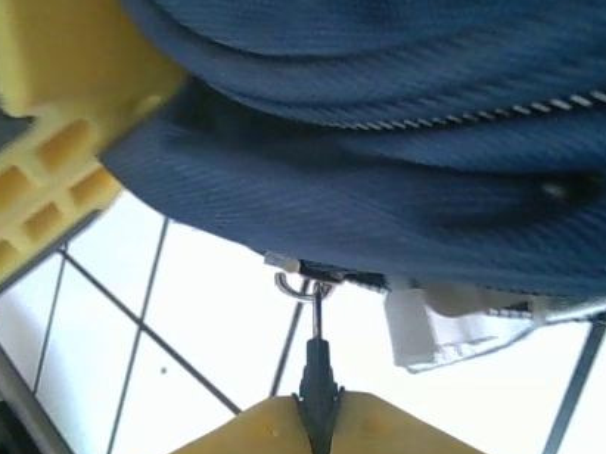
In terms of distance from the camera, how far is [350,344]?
0.20m

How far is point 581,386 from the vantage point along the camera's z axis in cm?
14.9

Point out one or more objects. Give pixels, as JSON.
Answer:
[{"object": "white label", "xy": [443, 323]}]

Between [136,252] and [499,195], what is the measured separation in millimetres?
261

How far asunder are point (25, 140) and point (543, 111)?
2.87 inches

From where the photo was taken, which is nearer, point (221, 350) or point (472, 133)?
point (472, 133)

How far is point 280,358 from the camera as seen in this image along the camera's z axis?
22.7 centimetres

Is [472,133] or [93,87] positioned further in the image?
[93,87]

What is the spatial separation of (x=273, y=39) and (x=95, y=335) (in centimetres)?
29.5

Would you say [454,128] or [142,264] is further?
[142,264]

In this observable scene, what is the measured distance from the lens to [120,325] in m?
0.31

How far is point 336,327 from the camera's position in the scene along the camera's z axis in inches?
8.20

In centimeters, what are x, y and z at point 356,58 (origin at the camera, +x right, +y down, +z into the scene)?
(0.7, -2.1, 7.1)

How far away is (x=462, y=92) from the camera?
0.219ft

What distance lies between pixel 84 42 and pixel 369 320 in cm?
13.5

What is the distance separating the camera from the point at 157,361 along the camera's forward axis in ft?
0.94

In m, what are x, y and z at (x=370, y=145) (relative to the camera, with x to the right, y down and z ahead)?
(0.009, -0.011, 0.078)

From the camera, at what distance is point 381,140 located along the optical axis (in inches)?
3.02
